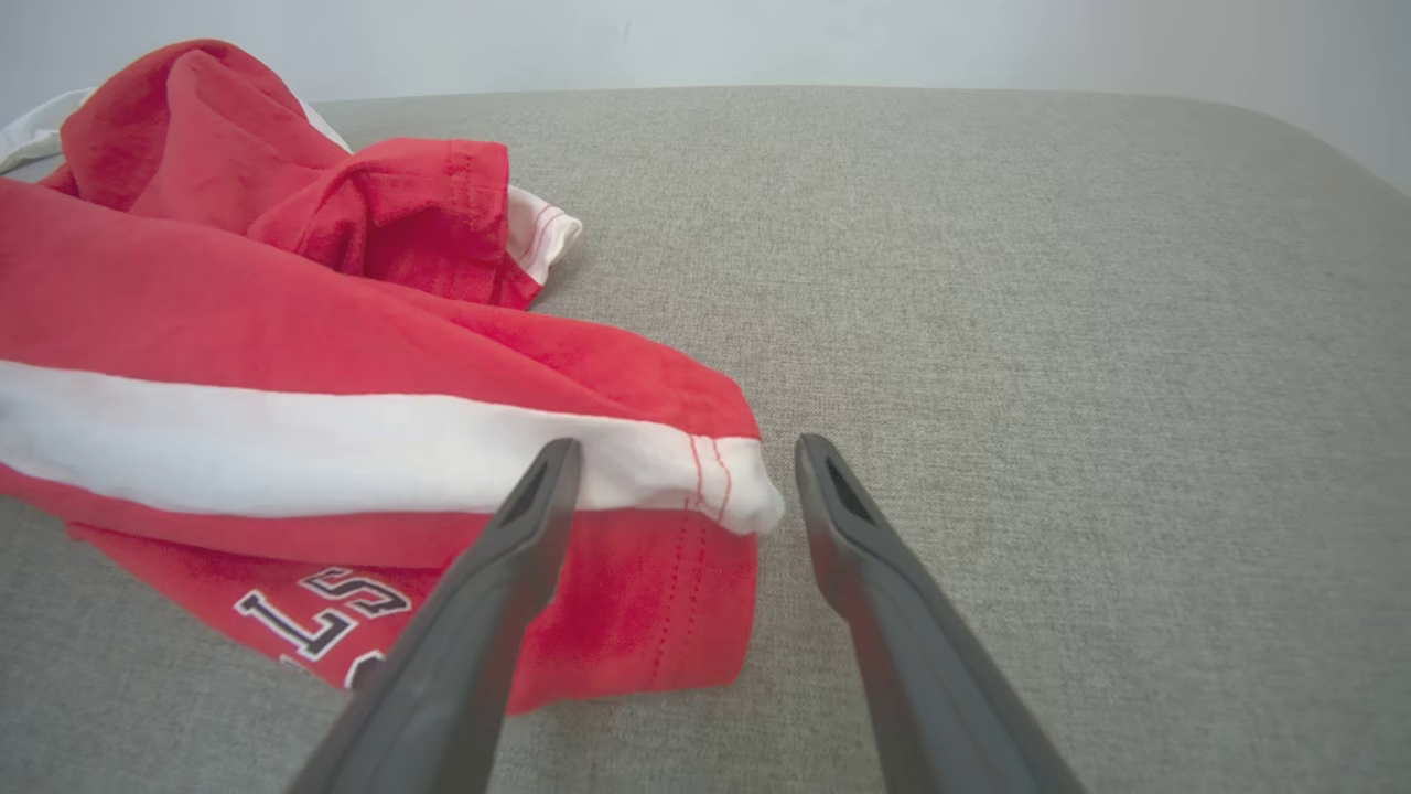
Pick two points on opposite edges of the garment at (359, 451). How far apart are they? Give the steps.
Physical span ~ 14.4 cm
Endpoints: (282, 658), (474, 143)
Span in pixels = sqrt((474 - 282)**2 + (658 - 143)**2) = 550 px
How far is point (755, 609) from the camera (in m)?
0.125
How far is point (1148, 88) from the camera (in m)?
0.463
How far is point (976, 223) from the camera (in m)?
0.215
